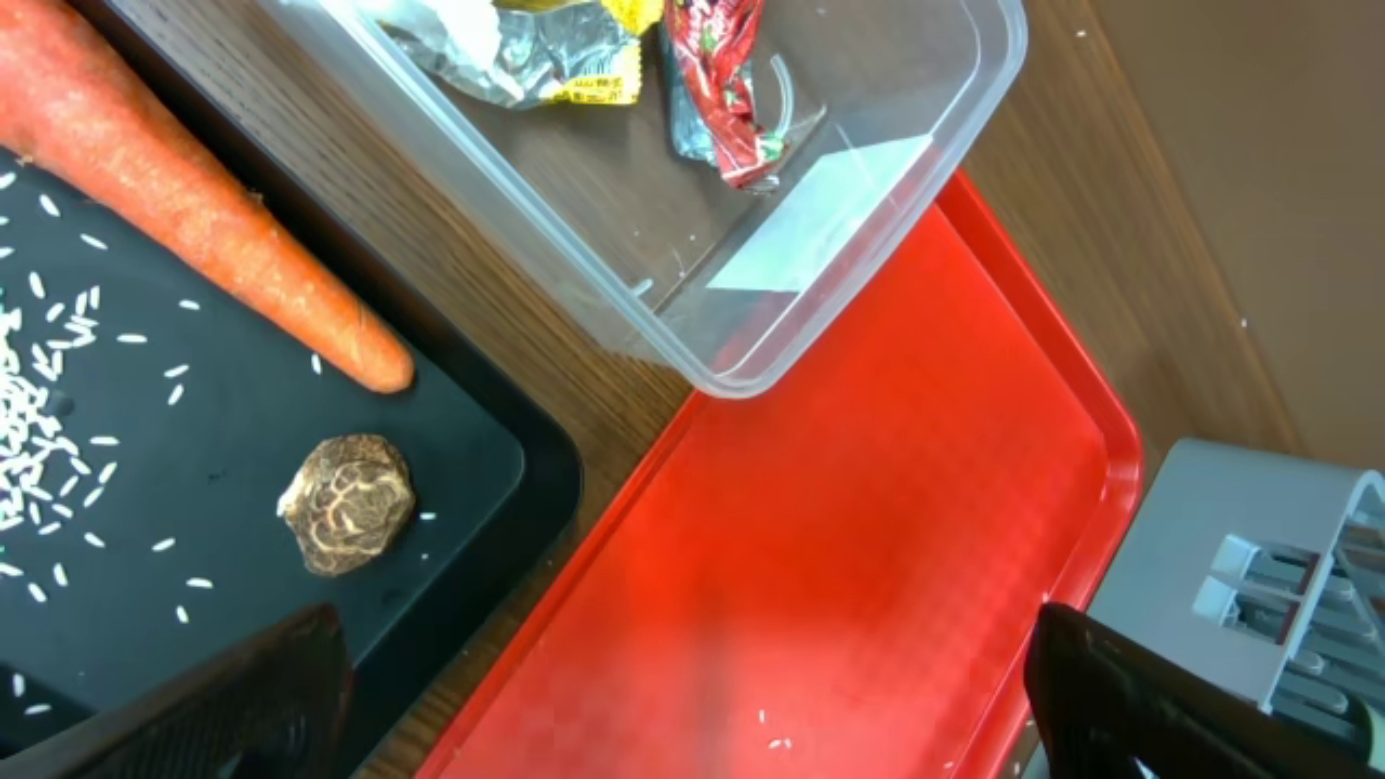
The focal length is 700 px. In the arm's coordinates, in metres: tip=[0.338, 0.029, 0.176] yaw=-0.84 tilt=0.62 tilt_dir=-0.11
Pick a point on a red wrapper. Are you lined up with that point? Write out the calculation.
Red wrapper: pixel (708, 53)
Going straight down, the gripper lands at: (456, 455)
Error right in the image: about 0.097 m
Error up in the image: about 0.159 m
Image right, in the arm's axes = (cos(yaw), sin(yaw)) = (cos(-0.84), sin(-0.84)) = (0.667, -0.745)
Image up, in the arm's axes = (-sin(yaw), cos(yaw)) = (0.745, 0.667)
Move = error right * image right + error up * image up = 0.097 * (0.667, -0.745) + 0.159 * (0.745, 0.667) = (0.183, 0.034) m
Target = tip + move = (0.338, 0.029) + (0.183, 0.034) = (0.521, 0.063) m
Distance to move = sqrt(0.183^2 + 0.034^2) = 0.186 m
Lined up (within 0.02 m)? 0.186 >= 0.02, so no
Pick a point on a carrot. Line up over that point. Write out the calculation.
Carrot: pixel (89, 126)
Going straight down, the gripper lands at: (456, 455)
Error right in the image: about -0.095 m
Error up in the image: about 0.096 m
Image right, in the arm's axes = (cos(yaw), sin(yaw)) = (cos(-0.84), sin(-0.84)) = (0.667, -0.745)
Image up, in the arm's axes = (-sin(yaw), cos(yaw)) = (0.745, 0.667)
Move = error right * image right + error up * image up = -0.095 * (0.667, -0.745) + 0.096 * (0.745, 0.667) = (0.008, 0.135) m
Target = tip + move = (0.338, 0.029) + (0.008, 0.135) = (0.346, 0.164) m
Distance to move = sqrt(0.008^2 + 0.135^2) = 0.135 m
Lined up before moving (within 0.02 m)? 0.135 >= 0.02, so no
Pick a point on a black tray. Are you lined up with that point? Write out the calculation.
Black tray: pixel (208, 453)
Going straight down, the gripper lands at: (456, 455)
Error right in the image: about -0.077 m
Error up in the image: about 0.006 m
Image right, in the arm's axes = (cos(yaw), sin(yaw)) = (cos(-0.84), sin(-0.84)) = (0.667, -0.745)
Image up, in the arm's axes = (-sin(yaw), cos(yaw)) = (0.745, 0.667)
Move = error right * image right + error up * image up = -0.077 * (0.667, -0.745) + 0.006 * (0.745, 0.667) = (-0.047, 0.061) m
Target = tip + move = (0.338, 0.029) + (-0.047, 0.061) = (0.291, 0.090) m
Distance to move = sqrt((-0.047)^2 + 0.061^2) = 0.077 m
Lined up (within 0.02 m)? 0.077 >= 0.02, so no
